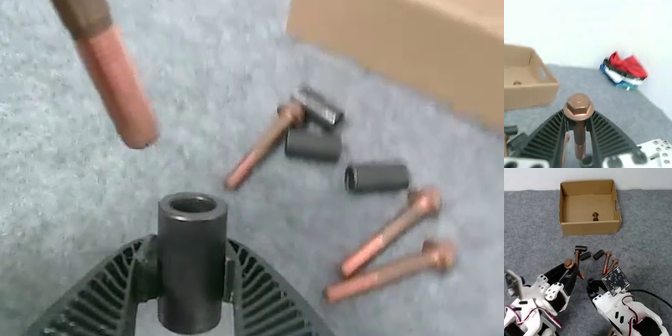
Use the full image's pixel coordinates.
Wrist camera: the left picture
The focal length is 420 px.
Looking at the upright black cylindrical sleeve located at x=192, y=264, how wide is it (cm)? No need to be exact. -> 2 cm.
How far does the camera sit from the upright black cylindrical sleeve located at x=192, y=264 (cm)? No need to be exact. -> 12 cm.
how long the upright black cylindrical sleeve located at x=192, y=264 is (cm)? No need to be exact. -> 4 cm.
